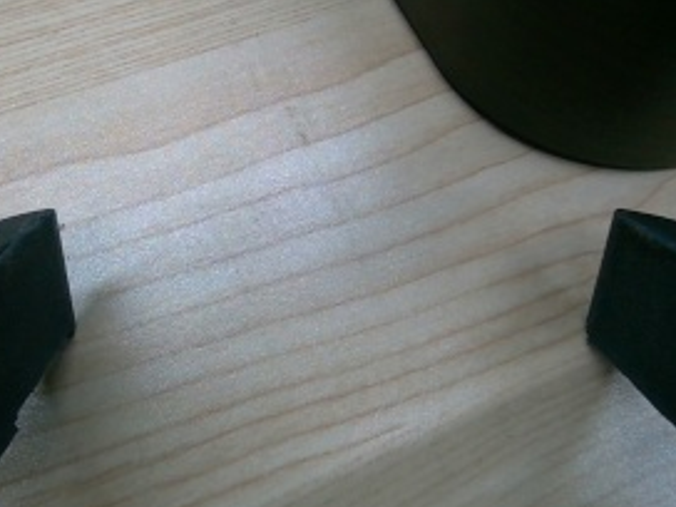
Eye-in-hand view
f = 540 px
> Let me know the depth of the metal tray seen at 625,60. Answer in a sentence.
In camera coordinates, the metal tray seen at 625,60 has a depth of 8.8 cm.
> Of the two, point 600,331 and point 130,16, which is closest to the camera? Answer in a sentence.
Between point 130,16 and point 600,331, the nearer to the camera turns out to be point 600,331.
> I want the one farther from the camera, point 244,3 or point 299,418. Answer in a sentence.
Between point 244,3 and point 299,418, the object deeper in the scene is point 244,3.
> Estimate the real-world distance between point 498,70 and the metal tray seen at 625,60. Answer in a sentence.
From point 498,70 to the metal tray seen at 625,60 it is 2.3 cm.
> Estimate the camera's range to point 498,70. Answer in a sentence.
The camera sees point 498,70 at a depth of 10.4 cm.
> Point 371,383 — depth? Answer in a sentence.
From the lens, point 371,383 is about 9.5 cm away.
